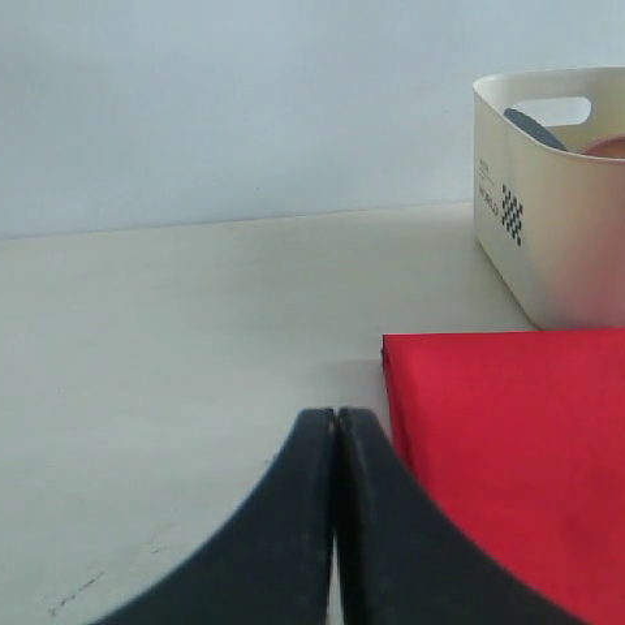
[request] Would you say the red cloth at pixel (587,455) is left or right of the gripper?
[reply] Right.
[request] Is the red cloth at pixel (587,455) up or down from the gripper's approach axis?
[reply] Down.
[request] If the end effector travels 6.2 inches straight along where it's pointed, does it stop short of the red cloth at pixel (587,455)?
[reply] Yes.
